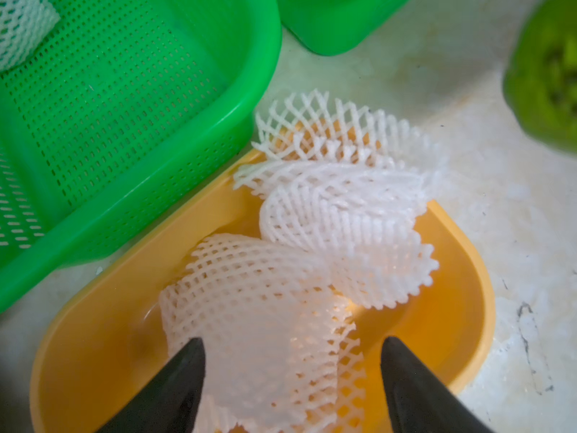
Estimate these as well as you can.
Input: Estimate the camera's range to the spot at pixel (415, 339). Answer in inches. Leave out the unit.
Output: 6.5
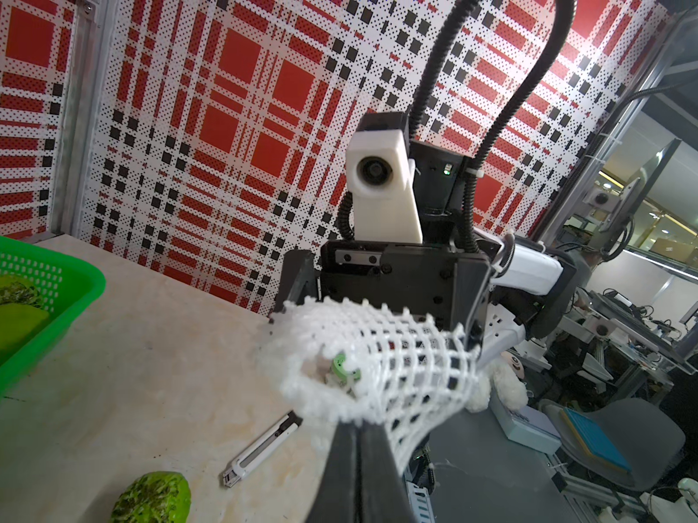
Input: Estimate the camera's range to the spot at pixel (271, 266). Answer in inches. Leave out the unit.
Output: 29.2
